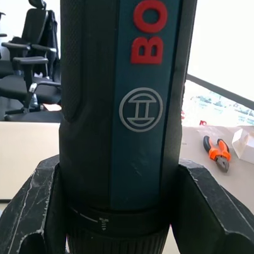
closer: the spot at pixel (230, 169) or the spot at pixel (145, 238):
The spot at pixel (145, 238)
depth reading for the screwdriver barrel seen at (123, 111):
6.3 centimeters
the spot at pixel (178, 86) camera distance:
6.6 centimeters
